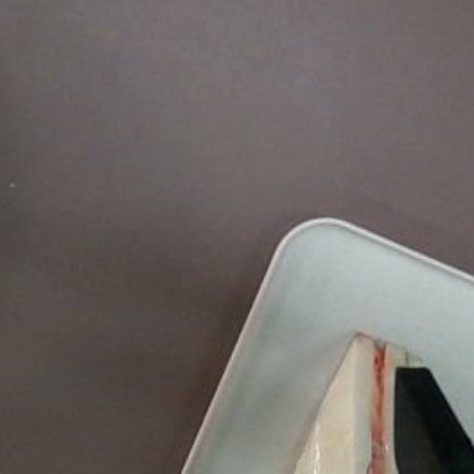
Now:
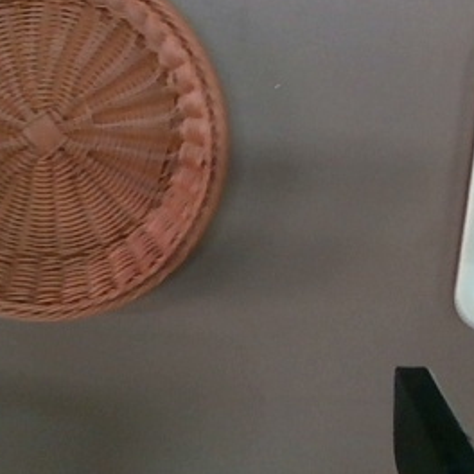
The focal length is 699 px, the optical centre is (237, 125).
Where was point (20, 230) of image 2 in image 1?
out of view
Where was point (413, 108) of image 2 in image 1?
[173, 272]
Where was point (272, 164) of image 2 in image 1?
out of view
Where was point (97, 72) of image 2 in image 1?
out of view
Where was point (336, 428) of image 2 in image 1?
out of view
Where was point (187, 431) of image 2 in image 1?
out of view
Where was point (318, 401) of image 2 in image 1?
out of view
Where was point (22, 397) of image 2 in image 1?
out of view
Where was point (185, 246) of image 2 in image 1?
out of view
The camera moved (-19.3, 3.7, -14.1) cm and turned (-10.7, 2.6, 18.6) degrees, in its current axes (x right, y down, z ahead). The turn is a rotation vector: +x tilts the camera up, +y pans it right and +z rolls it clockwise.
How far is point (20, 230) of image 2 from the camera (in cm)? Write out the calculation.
Match in image 1: out of view, so can't triangulate
Depth by eye ≈ 58.8 cm
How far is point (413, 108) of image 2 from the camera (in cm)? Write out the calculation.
Match in image 1: (173, 272)
Lens distortion: small
Without the rotation = (173, 272) rotated by (10.7, -2.6, -18.6) degrees = (172, 159)
Disparity in x = 172 - 413 = -241 px
Pixels from centre = 172 - 237 = -65 px
Depth = (focal length * move right - pixels from centre * move ahead) / disparity = (699 * (-19.3) - (-65) * (-14.1)) / (-241) = (-13490.7 - 916.5) / (-241) = -14407.2 / (-241) = 59.8 cm
